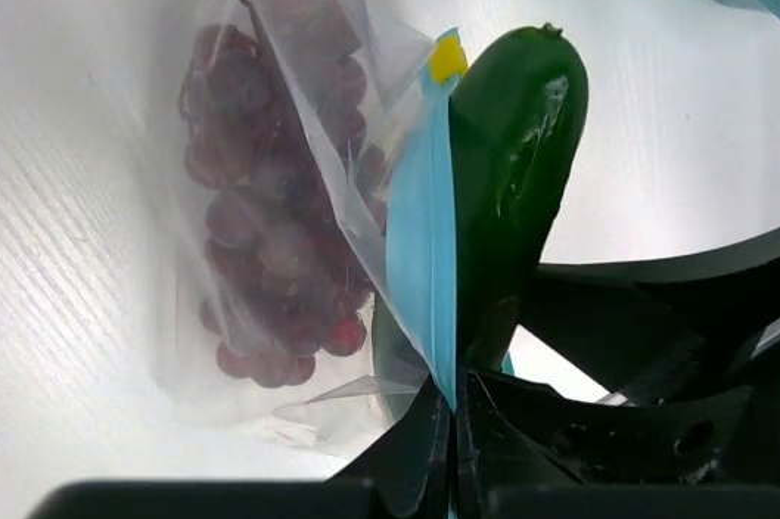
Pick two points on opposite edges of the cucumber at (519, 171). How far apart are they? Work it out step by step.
Actual span ≈ 6.9 cm
Endpoints: (519, 28), (519, 305)
Span in pixels = 305 − 28 = 277 px
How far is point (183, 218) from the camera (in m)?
0.246
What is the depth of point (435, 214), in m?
0.125
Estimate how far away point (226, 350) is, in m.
0.272
